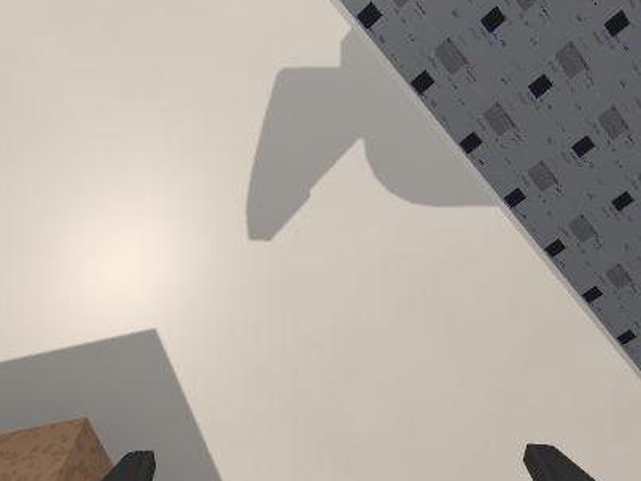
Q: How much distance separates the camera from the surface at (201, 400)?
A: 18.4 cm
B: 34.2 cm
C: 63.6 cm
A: A
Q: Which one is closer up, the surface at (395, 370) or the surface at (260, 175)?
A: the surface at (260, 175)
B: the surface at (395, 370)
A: A
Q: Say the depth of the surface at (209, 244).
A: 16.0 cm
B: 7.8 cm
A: A
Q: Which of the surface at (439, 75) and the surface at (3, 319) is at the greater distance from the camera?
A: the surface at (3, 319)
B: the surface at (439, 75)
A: B
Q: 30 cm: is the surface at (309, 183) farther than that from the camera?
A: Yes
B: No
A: B
